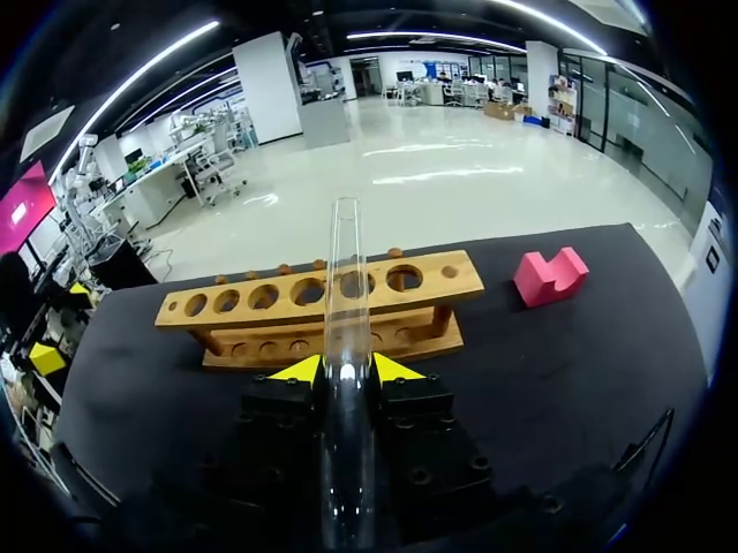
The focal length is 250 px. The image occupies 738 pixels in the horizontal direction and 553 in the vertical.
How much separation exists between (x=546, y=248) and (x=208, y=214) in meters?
2.914

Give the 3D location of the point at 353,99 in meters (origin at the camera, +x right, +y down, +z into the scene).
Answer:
(-0.026, -4.344, 5.175)

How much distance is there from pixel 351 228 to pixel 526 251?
0.241m

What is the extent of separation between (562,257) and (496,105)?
6117 mm

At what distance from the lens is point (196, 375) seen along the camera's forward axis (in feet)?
0.631

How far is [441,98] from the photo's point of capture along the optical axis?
189.02 inches

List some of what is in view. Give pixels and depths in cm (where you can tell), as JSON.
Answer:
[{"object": "rack", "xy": [232, 302]}, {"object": "test tube", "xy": [345, 300], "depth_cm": 12.0}]

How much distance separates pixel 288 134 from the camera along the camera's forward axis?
4.198 m

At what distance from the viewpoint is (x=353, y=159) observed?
2.753 meters

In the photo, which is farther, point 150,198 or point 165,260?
point 150,198

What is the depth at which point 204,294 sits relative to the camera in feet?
0.518

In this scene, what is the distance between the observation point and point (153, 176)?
239.4 centimetres

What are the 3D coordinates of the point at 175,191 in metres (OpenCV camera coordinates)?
(-2.816, -1.213, 2.951)

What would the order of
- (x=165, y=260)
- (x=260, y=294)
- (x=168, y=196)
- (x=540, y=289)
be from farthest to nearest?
1. (x=168, y=196)
2. (x=165, y=260)
3. (x=540, y=289)
4. (x=260, y=294)

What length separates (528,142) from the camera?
2.951 meters

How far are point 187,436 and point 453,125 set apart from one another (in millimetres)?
4804

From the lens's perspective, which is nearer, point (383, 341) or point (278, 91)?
point (383, 341)

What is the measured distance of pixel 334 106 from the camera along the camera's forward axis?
293.7 centimetres
